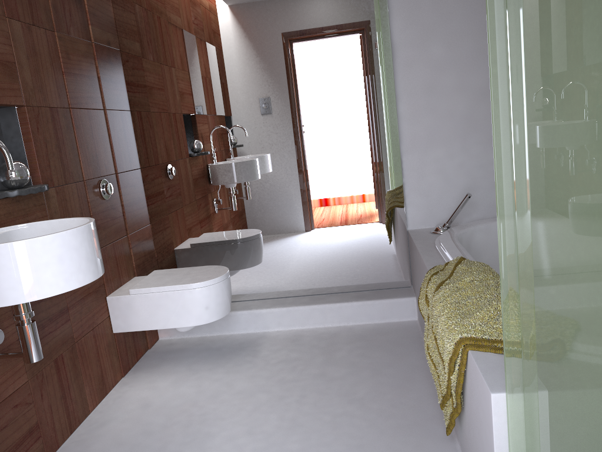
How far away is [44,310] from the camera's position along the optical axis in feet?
6.41

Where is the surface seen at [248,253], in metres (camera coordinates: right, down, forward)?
(-0.30, 0.16, 2.96)

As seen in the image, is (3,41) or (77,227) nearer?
(77,227)

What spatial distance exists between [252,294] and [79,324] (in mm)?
1049

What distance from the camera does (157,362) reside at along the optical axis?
8.62 ft

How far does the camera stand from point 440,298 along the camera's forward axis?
170cm

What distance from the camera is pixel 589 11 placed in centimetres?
64

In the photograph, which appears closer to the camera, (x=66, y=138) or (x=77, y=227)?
(x=77, y=227)

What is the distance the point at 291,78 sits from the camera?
275 centimetres

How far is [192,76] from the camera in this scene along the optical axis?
2.80 m

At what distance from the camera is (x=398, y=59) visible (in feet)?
8.85

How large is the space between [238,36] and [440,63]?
1.06 meters

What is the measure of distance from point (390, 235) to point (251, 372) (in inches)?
41.5

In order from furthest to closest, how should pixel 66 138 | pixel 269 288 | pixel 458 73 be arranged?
pixel 269 288, pixel 458 73, pixel 66 138

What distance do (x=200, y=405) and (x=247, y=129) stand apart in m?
1.44

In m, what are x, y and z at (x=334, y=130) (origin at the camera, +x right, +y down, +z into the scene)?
(0.18, -0.51, 2.78)

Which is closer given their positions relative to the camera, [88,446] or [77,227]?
[77,227]

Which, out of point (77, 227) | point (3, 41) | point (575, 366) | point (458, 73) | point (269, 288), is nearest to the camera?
point (575, 366)

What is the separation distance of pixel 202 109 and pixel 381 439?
6.22ft

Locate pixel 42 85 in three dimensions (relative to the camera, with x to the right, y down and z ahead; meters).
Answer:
(-1.03, -0.56, 2.08)

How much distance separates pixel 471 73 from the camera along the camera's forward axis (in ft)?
8.79

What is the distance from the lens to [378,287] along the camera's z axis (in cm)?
292

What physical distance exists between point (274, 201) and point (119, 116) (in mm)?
927
